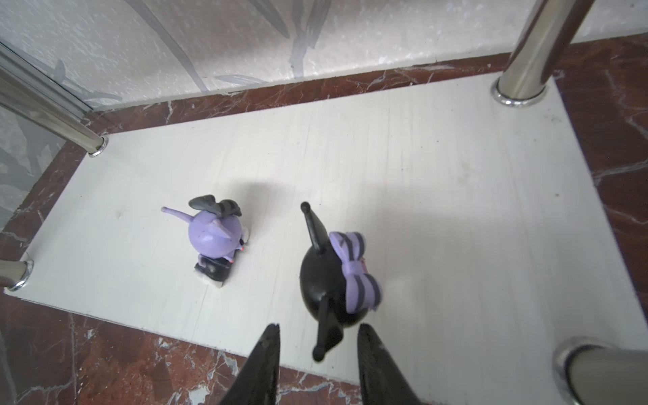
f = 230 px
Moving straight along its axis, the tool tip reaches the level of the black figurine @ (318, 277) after 0.009 m.
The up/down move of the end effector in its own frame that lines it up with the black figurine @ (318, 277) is 0.021 m up.
